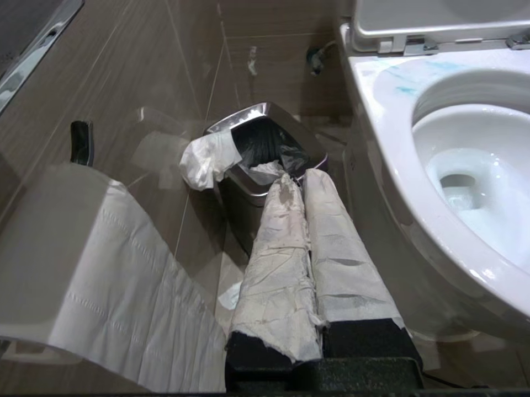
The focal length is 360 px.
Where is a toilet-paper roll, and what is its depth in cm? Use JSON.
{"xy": [83, 291], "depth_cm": 18.1}
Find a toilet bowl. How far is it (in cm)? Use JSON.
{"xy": [483, 159], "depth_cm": 63.2}
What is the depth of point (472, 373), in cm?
65.1
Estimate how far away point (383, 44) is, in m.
0.572
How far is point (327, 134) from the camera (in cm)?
110.2
